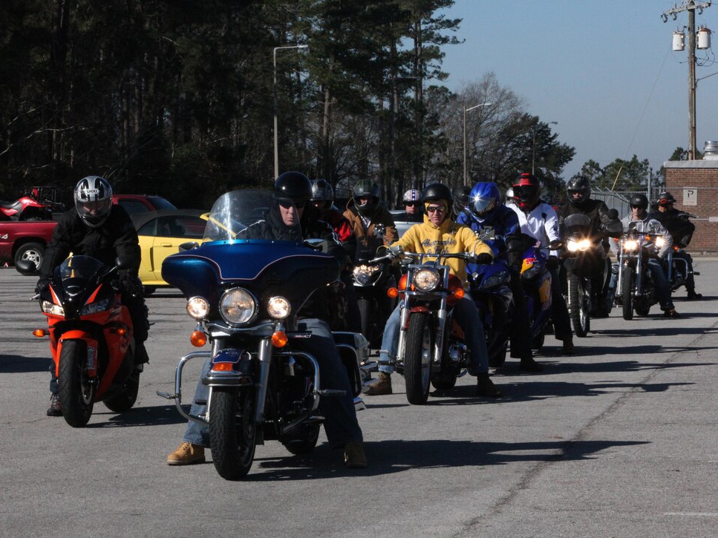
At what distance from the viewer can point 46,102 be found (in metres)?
47.7

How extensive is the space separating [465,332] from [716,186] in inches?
1624

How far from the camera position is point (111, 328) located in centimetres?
858

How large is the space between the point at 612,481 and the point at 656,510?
0.65m

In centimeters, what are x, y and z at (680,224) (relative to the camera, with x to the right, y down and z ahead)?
(531, -74, 2077)

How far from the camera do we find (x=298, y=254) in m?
6.37

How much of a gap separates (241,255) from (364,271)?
5801mm

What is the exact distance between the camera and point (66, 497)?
6148mm

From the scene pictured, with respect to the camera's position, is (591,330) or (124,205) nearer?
(591,330)

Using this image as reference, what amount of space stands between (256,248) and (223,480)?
1.22 metres

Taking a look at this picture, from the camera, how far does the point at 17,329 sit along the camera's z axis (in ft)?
52.9

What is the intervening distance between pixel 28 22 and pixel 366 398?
41.5 meters

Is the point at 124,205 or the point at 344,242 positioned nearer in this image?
the point at 344,242

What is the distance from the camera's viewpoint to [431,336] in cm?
940

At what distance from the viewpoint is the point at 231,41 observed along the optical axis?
56765 mm

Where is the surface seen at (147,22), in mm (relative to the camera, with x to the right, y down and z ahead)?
(-8962, -10440, 53019)

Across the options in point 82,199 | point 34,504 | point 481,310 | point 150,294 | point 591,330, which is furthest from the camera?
point 150,294

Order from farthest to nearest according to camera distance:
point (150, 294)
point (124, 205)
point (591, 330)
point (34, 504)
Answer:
point (124, 205) > point (150, 294) > point (591, 330) > point (34, 504)

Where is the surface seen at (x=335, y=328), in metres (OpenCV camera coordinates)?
(-0.18, 0.46, 9.75)

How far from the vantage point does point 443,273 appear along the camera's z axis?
30.9ft

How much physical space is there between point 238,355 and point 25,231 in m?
25.9

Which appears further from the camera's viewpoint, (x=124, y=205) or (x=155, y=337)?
(x=124, y=205)

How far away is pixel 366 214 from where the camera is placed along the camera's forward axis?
1336cm
